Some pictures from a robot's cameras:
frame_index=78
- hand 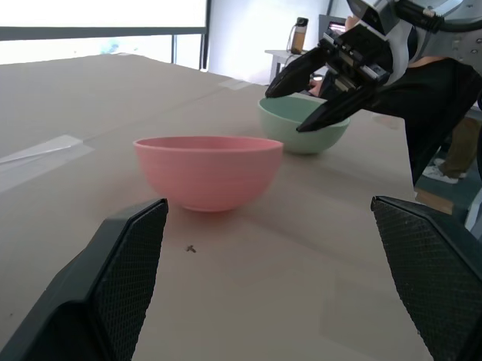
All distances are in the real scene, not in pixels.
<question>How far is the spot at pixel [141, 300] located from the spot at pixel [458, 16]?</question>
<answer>352 mm</answer>
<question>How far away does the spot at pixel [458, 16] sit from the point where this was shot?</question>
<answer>275 mm</answer>
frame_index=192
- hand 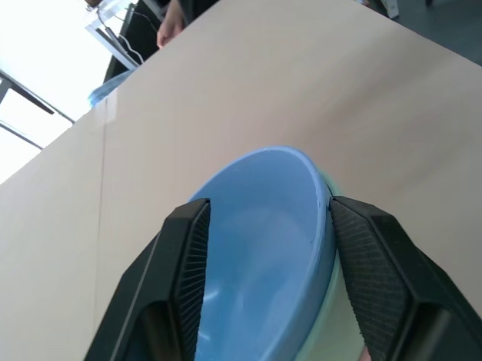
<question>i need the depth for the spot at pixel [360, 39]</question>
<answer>305 mm</answer>
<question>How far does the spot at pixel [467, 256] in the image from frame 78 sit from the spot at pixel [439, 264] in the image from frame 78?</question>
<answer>8 mm</answer>
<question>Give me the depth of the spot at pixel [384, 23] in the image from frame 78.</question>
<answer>262 mm</answer>
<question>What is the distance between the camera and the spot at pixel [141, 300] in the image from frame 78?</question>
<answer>78 mm</answer>
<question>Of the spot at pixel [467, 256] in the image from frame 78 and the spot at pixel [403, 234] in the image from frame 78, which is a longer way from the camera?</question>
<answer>the spot at pixel [403, 234] in the image from frame 78</answer>
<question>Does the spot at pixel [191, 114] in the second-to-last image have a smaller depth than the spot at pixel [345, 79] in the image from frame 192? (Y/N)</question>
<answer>N</answer>
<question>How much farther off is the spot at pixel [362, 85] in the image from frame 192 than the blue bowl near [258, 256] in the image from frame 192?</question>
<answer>99 mm</answer>
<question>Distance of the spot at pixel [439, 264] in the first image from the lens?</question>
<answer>69 mm</answer>
